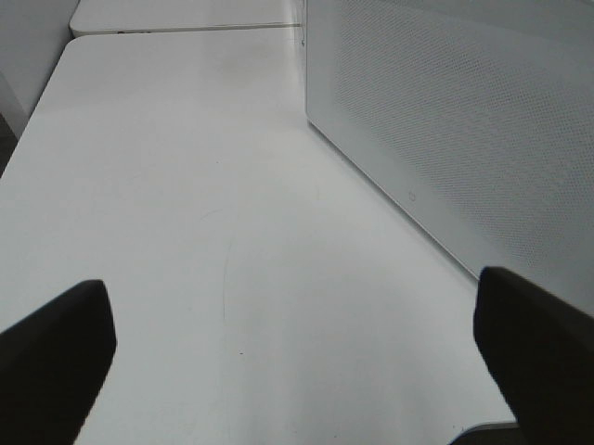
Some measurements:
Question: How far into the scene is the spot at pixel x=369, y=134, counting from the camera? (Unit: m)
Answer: 0.442 m.

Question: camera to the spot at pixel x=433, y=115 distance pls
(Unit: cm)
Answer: 35.7 cm.

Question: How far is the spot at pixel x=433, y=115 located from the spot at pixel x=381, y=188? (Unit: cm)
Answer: 12.6 cm.

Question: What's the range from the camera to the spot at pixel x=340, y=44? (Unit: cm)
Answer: 42.2 cm.

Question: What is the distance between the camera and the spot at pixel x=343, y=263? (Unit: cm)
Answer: 41.7 cm.

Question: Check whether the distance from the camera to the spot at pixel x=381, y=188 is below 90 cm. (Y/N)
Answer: Y.

